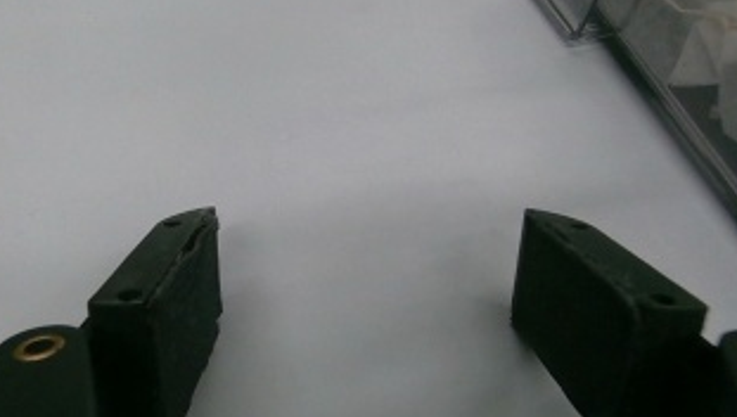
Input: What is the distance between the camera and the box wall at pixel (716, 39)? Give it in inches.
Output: 4.7 in
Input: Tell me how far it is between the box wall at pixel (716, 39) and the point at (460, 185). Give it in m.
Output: 0.062 m
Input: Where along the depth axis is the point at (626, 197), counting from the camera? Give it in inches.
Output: 5.1 in
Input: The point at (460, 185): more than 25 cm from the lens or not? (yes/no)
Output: no
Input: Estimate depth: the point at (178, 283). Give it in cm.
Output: 7.1 cm
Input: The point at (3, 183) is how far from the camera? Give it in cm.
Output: 12.0 cm
